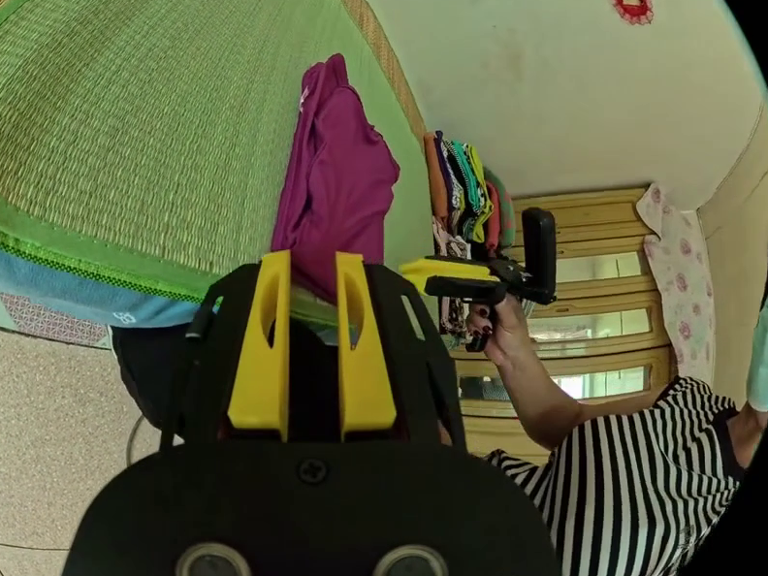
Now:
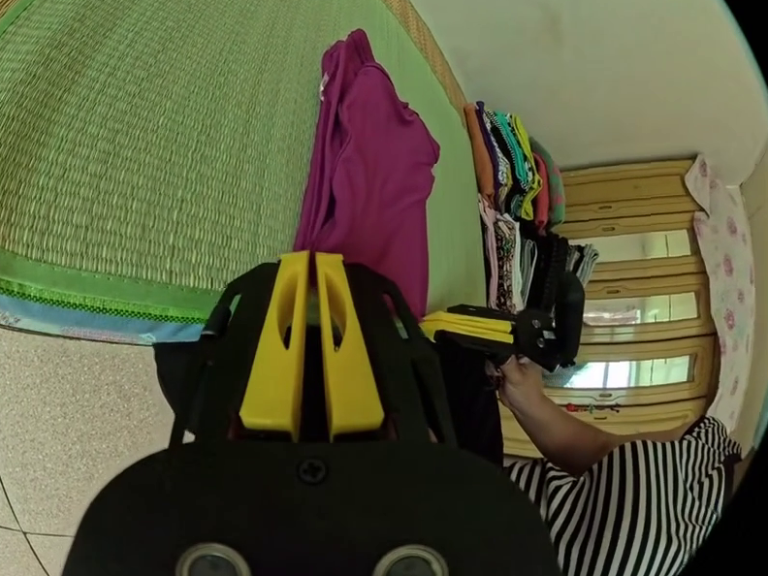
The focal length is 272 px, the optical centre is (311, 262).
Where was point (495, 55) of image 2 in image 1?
[457, 88]
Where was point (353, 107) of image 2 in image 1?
[327, 120]
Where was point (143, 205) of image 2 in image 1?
[143, 182]
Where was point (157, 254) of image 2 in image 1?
[153, 229]
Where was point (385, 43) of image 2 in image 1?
[358, 69]
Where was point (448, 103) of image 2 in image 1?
[409, 130]
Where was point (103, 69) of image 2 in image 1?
[119, 53]
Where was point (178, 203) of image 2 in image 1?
[175, 186]
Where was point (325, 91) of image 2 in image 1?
[304, 103]
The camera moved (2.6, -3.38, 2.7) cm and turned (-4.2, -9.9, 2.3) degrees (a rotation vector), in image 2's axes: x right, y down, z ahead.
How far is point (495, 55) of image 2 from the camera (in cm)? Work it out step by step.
Match in image 1: (457, 88)
Lens distortion: too large to triangulate
Estimated depth ~ 102.2 cm
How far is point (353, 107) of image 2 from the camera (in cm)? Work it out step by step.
Match in image 1: (327, 120)
Lens distortion: too large to triangulate
Estimated depth ~ 36.9 cm
